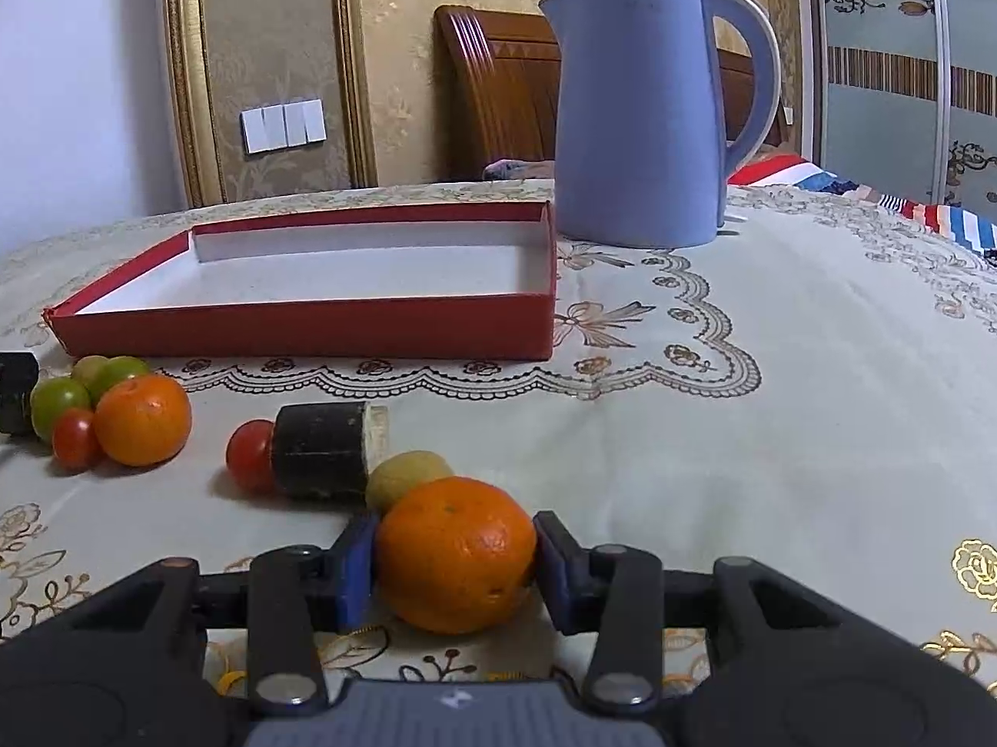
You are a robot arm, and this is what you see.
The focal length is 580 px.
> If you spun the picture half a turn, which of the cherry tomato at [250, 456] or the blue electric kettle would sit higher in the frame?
The cherry tomato.
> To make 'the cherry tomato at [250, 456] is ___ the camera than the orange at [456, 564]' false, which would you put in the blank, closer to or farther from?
Closer to.
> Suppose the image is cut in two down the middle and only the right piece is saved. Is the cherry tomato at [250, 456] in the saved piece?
No.
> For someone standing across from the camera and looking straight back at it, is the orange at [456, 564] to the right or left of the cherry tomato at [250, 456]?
Left.
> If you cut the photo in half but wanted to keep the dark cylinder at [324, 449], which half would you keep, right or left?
Left.
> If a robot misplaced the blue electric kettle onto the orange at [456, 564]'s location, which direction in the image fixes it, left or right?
Right.
